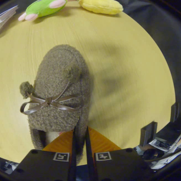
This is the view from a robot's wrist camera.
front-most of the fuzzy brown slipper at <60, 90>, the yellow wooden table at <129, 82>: the fuzzy brown slipper
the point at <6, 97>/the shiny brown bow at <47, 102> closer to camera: the shiny brown bow at <47, 102>
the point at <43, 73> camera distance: 9.8 centimetres
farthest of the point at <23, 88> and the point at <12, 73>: the point at <12, 73>
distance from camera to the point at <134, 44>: 21.6 centimetres
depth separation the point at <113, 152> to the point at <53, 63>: 4.2 centimetres
